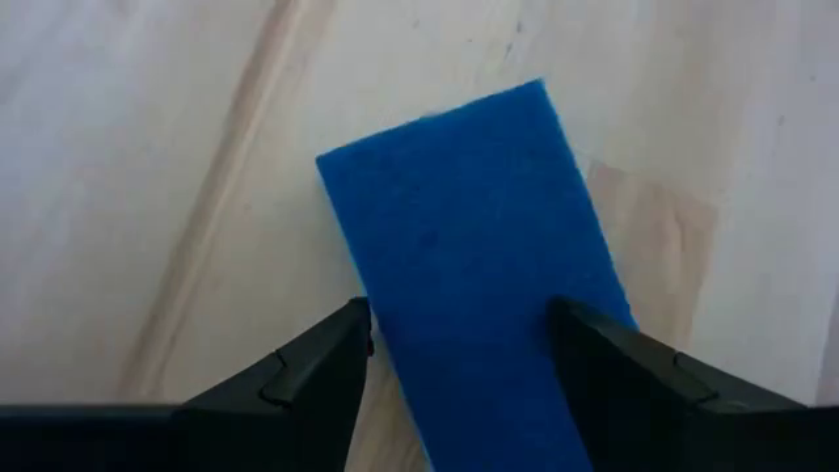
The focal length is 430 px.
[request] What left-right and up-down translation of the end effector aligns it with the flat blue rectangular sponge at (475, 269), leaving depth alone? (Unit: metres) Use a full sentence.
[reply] Relative to where the gripper currently aims, the flat blue rectangular sponge at (475, 269) lies 0.003 metres to the right and 0.013 metres up.
